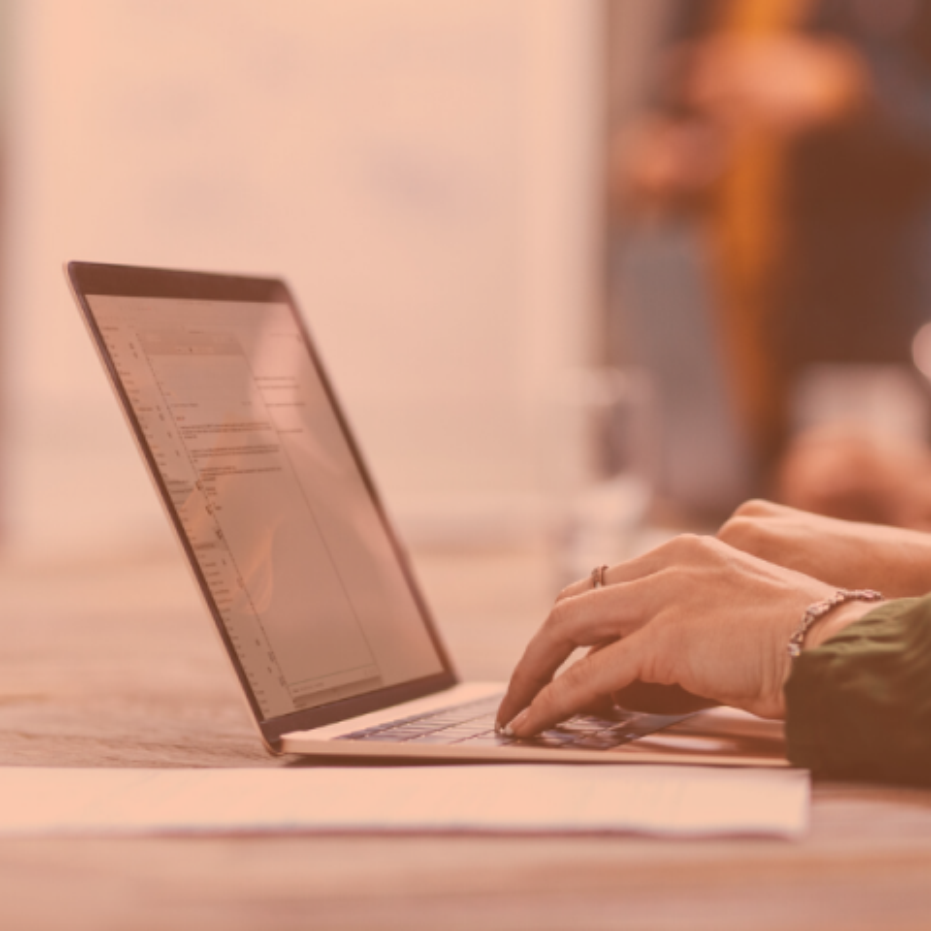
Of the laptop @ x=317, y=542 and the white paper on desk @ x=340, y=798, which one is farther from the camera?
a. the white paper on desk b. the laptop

b. the laptop

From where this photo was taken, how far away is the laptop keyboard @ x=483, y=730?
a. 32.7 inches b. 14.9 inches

a. 32.7 inches

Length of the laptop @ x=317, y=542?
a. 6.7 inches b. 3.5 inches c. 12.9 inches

c. 12.9 inches

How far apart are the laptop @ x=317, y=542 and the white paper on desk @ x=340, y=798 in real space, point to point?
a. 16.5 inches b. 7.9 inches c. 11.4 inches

b. 7.9 inches

